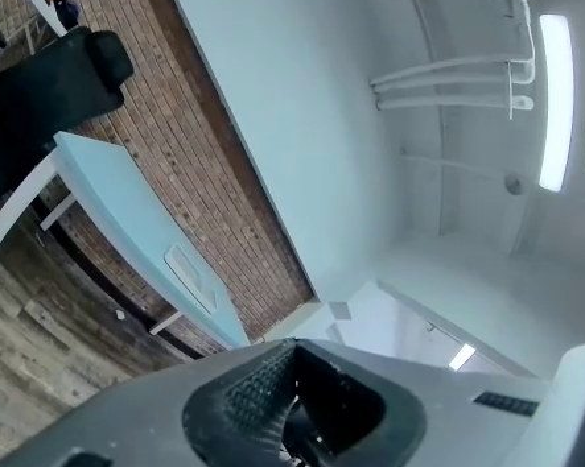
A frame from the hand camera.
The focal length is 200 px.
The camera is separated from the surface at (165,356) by 1.4 m.
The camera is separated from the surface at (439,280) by 1.9 m.
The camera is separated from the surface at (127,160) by 0.9 m.
